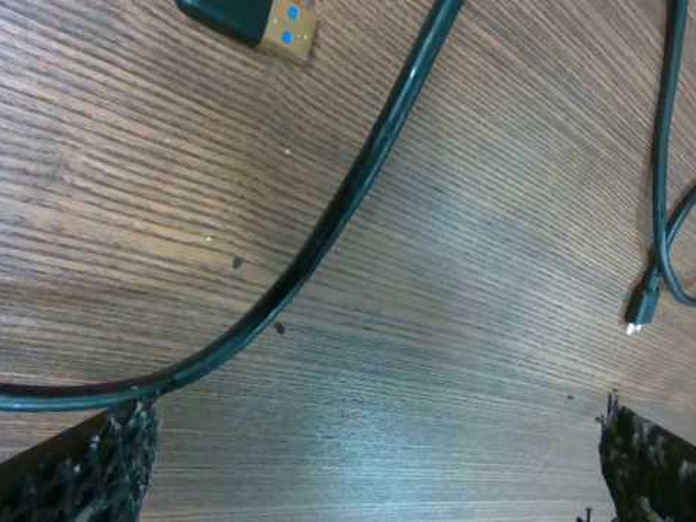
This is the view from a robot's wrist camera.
Would you say the spot at (456, 305) is behind the spot at (255, 206), depth-wise, from the camera's view?
Answer:
Yep
What is the depth value of the spot at (335, 113)? Answer in cm. Number only.
Answer:
13.6
Is the spot at (460, 226) set back farther from the camera than the spot at (195, 50)?
Answer:
Yep
is the spot at (392, 38) closer than 7cm to the camera
Answer:
Nope
What distance is the spot at (241, 125) from the camera at? Answer in cm. Number only.
Answer:
12.7
